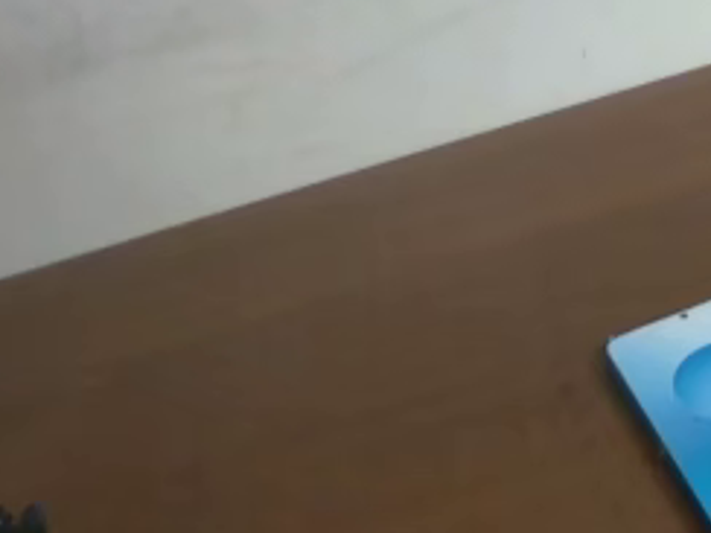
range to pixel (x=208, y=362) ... 49.4 centimetres
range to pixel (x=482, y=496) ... 34.7 centimetres
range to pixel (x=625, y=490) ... 32.5 centimetres
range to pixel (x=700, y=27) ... 58.9 centimetres
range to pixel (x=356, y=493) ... 37.3 centimetres
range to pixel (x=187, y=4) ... 57.9 centimetres
